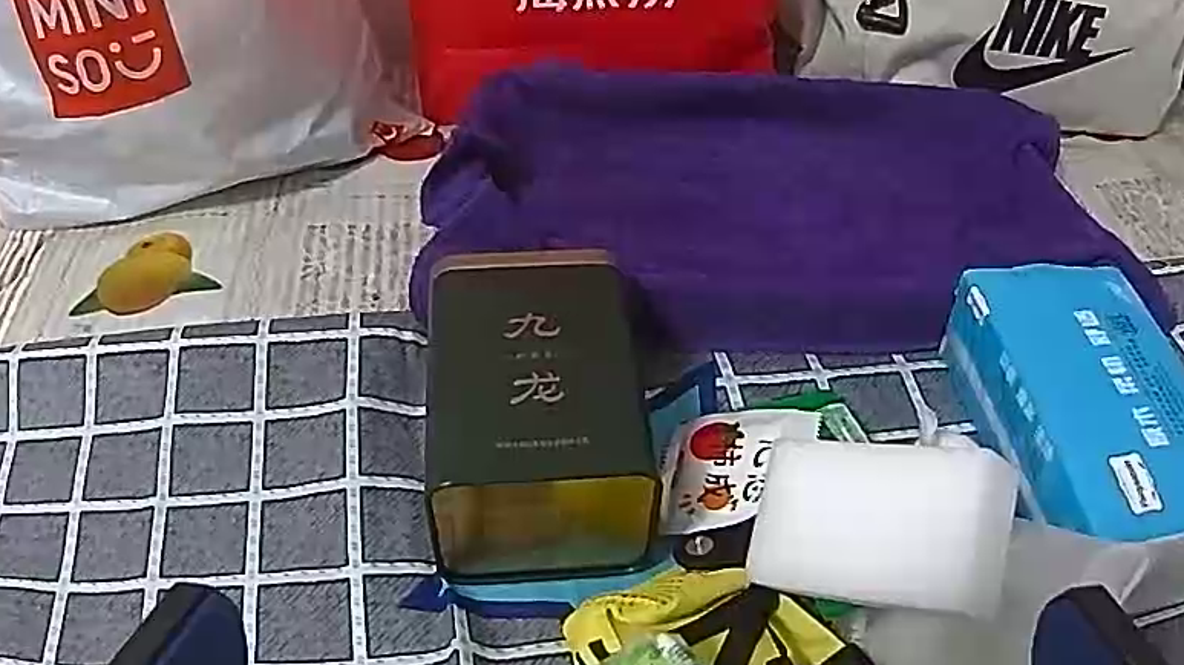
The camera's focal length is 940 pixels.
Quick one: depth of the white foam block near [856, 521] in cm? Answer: 28.5 cm
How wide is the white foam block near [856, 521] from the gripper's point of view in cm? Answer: 5.0 cm
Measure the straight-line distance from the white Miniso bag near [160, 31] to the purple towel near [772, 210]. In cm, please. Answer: 34.5 cm
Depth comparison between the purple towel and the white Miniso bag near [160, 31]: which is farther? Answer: the purple towel
